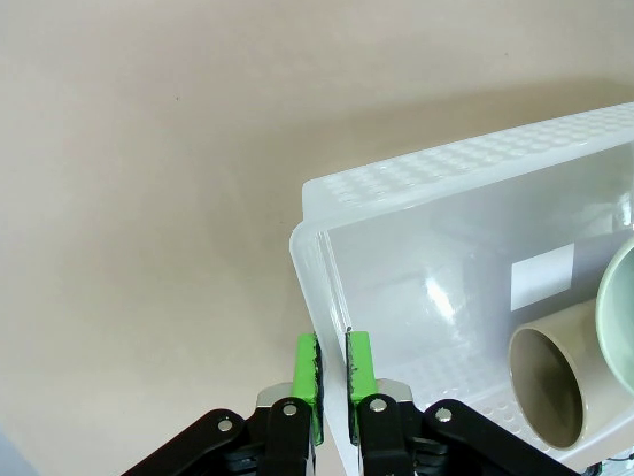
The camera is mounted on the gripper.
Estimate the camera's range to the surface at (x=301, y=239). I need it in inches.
5.2 inches
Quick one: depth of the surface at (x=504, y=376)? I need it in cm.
27.4 centimetres
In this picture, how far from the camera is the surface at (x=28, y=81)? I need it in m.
0.200 metres
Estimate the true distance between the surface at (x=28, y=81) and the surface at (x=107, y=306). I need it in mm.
160 millimetres
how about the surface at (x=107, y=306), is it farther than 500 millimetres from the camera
nope
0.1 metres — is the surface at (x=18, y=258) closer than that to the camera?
nope
